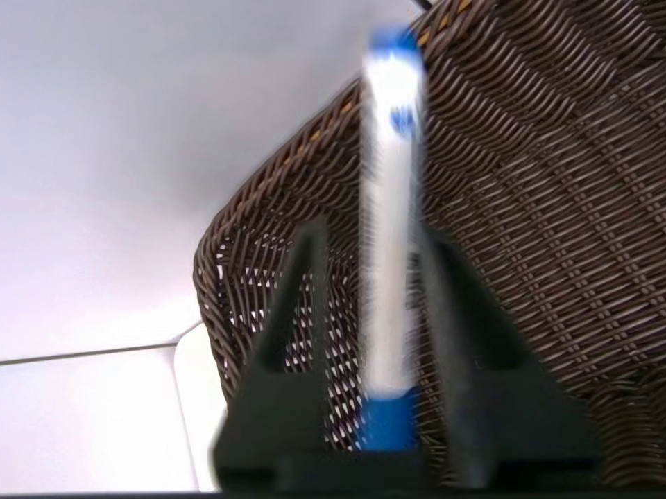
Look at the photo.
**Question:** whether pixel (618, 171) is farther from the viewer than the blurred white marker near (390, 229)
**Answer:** Yes.

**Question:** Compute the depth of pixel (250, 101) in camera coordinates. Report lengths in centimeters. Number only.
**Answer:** 19.9

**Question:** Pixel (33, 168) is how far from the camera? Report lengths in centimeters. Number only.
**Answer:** 19.8

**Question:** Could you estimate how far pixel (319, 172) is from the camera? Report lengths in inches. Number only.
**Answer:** 8.8

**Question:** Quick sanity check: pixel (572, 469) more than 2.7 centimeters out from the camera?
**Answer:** Yes.

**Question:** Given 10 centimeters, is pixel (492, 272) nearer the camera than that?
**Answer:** No.

